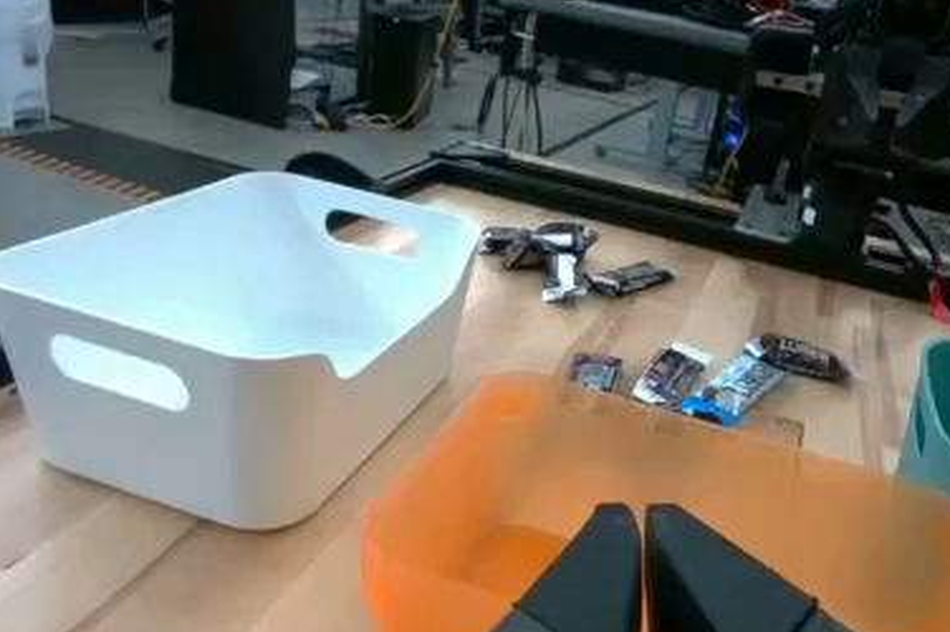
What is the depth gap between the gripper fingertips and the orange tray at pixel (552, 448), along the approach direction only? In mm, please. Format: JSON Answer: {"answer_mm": 209}
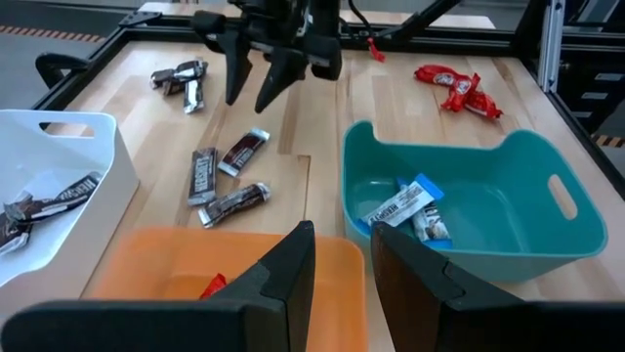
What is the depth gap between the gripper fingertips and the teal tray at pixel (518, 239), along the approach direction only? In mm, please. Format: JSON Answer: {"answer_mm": 181}
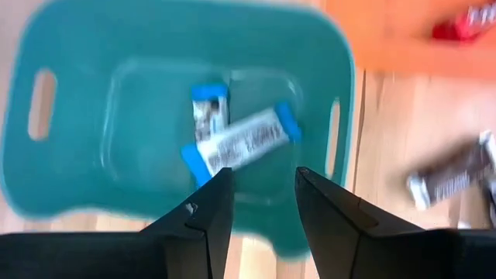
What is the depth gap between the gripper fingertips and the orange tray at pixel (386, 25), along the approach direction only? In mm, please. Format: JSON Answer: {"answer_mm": 141}
